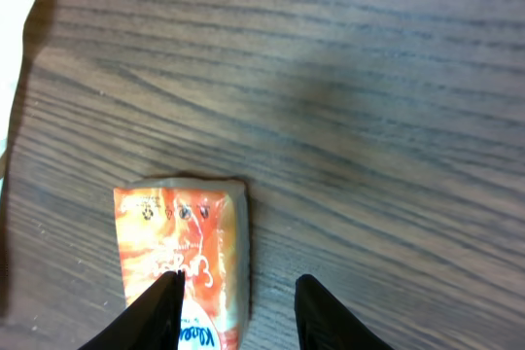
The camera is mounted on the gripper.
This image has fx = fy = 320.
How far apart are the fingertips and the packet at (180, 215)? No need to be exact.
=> Looks like 4cm.
